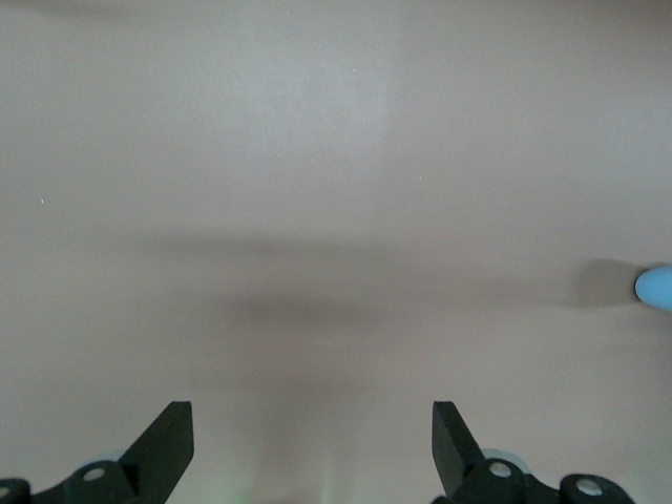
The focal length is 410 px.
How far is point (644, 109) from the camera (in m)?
0.566
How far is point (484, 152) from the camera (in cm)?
56.1
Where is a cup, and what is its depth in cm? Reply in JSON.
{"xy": [655, 285], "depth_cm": 60.7}
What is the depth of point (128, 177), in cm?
52.4
